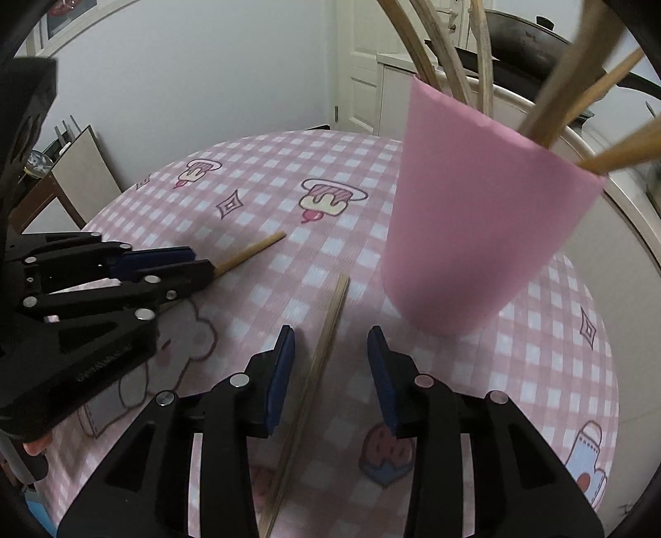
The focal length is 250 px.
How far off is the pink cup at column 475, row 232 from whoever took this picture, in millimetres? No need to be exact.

68 mm

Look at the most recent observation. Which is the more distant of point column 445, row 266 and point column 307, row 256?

Point column 307, row 256

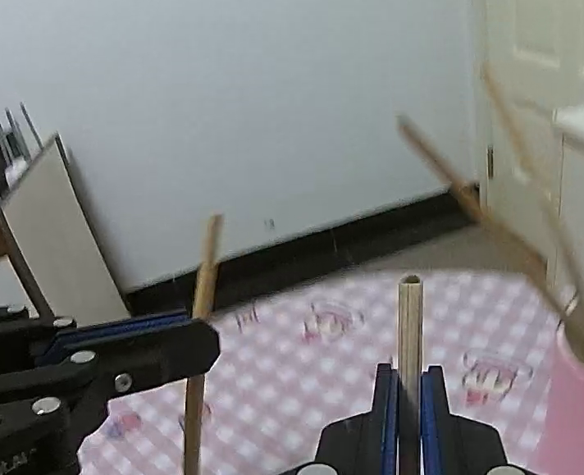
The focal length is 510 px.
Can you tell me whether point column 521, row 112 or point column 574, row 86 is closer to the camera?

Point column 574, row 86

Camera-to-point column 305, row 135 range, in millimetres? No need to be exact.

1638 mm

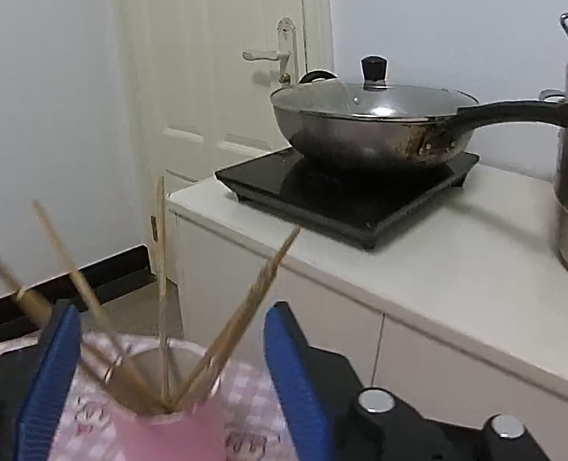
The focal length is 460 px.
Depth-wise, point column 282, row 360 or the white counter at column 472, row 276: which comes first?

Point column 282, row 360

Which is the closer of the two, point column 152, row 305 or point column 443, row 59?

Point column 443, row 59

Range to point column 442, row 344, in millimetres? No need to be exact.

425 mm

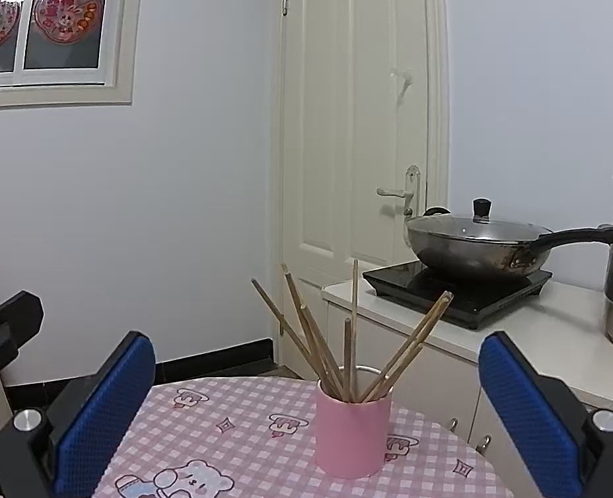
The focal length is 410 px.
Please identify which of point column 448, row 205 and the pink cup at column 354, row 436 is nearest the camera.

The pink cup at column 354, row 436

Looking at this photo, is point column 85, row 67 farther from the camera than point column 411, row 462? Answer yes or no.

Yes

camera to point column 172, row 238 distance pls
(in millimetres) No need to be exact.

1725 mm

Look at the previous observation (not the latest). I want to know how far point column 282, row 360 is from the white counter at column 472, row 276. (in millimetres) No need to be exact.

434 mm

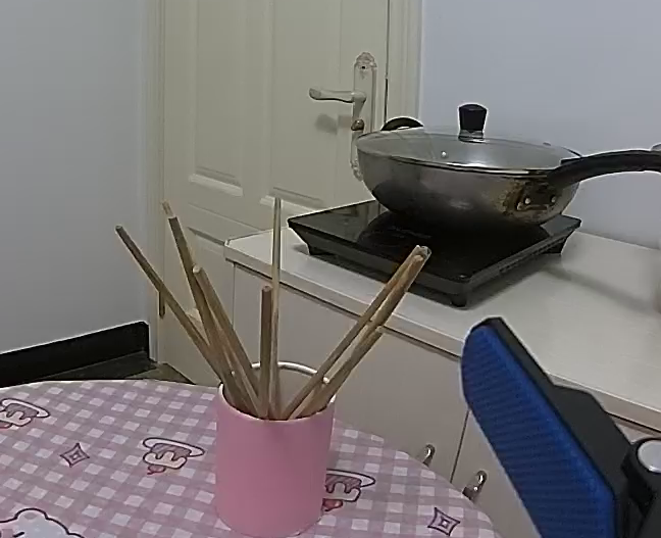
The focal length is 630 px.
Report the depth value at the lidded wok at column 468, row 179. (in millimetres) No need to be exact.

715 mm

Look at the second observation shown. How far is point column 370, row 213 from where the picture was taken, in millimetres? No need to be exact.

1812 mm

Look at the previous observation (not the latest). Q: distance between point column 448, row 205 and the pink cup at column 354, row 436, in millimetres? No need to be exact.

897 mm

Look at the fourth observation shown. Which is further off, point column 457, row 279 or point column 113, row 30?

Point column 113, row 30

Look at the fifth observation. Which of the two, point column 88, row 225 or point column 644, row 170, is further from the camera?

Point column 88, row 225

